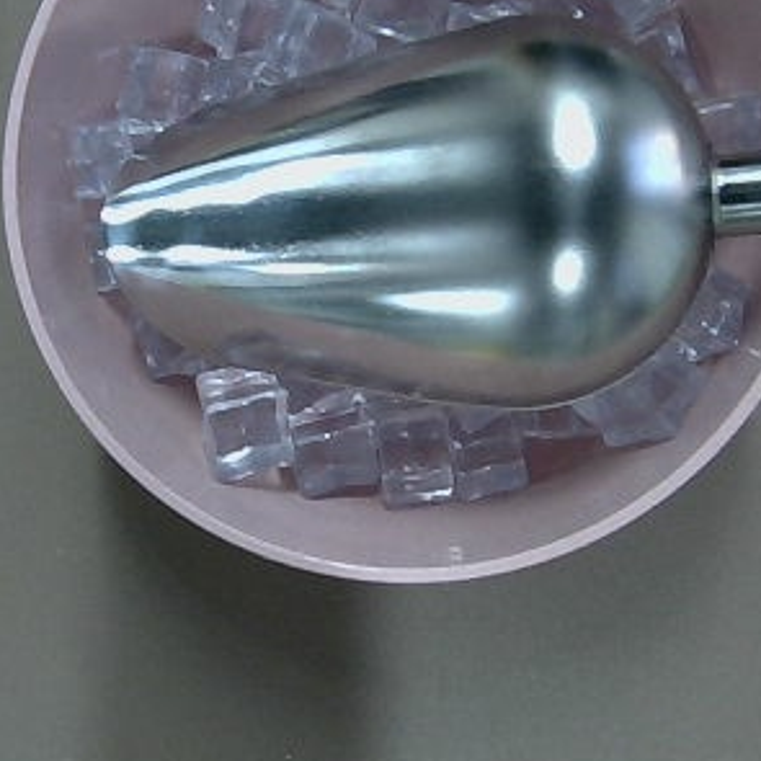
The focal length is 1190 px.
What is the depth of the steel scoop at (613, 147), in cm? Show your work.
True span ≈ 7.3 cm
Endpoints: (574, 24), (672, 326)
Span in the image = √((672 − 574)² + (326 − 24)²) = 318 px
Depth = focal length × true span ÷ span in the image = 1190 × 7.3 ÷ 318 = 27.3 cm
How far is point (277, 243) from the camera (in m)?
0.285
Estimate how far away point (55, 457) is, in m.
0.394
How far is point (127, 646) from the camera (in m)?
0.389
